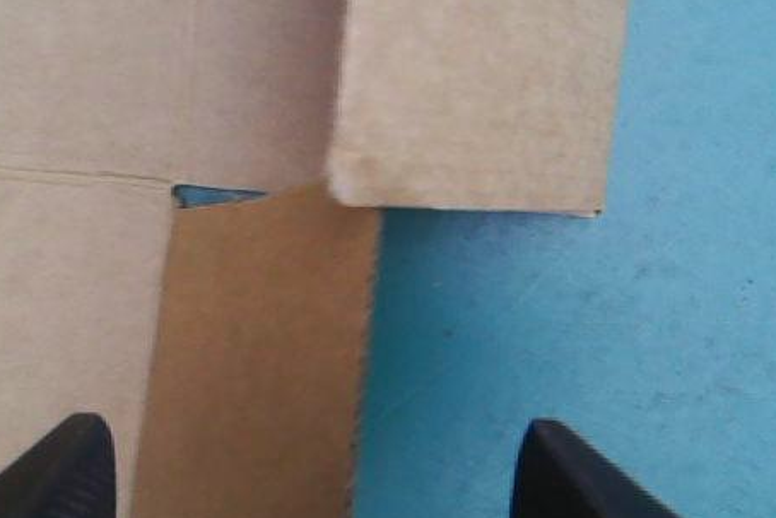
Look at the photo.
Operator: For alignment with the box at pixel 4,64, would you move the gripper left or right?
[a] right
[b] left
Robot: b
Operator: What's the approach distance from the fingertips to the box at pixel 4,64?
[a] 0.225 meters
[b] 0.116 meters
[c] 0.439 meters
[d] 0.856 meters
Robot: b
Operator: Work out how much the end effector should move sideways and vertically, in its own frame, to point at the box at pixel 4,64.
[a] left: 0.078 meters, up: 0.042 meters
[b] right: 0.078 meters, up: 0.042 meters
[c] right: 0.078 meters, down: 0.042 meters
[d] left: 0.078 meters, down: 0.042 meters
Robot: a
